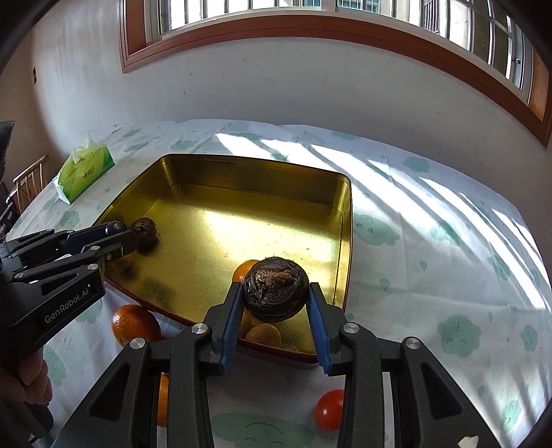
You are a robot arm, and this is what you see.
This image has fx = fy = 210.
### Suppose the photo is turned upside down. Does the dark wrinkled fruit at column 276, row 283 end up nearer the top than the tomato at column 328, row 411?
no

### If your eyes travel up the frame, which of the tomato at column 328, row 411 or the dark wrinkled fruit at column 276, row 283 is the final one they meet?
the dark wrinkled fruit

